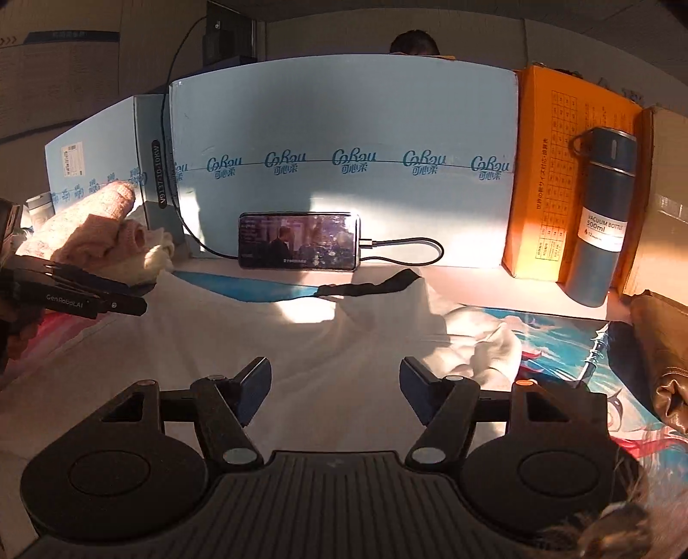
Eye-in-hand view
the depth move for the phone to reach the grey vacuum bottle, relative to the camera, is closer
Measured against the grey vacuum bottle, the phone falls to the left in the image.
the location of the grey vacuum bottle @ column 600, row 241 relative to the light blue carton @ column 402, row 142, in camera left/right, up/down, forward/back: 23.5 centimeters right, 12.3 centimeters down and 7.9 centimeters back
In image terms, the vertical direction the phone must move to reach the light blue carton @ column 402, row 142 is up.
